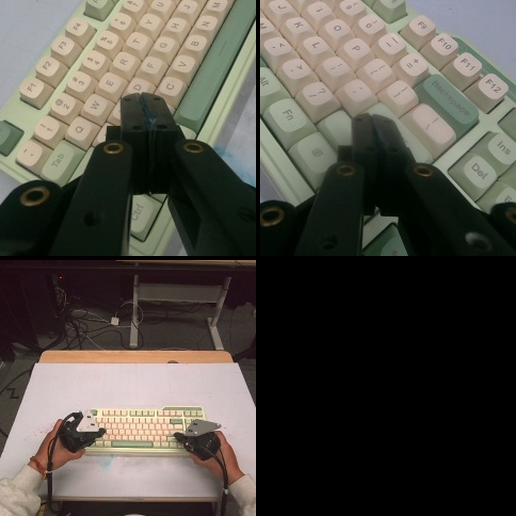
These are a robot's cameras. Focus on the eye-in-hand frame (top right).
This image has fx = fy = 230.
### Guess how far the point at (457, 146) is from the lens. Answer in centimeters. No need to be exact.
Roughly 13 cm.

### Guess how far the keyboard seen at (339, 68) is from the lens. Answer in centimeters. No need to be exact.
Roughly 12 cm.

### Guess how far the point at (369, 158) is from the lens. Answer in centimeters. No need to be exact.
Roughly 8 cm.

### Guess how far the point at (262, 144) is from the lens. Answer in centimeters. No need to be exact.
Roughly 10 cm.

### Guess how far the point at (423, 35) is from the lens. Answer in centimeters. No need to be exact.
Roughly 15 cm.

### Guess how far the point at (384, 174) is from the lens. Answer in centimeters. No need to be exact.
Roughly 8 cm.

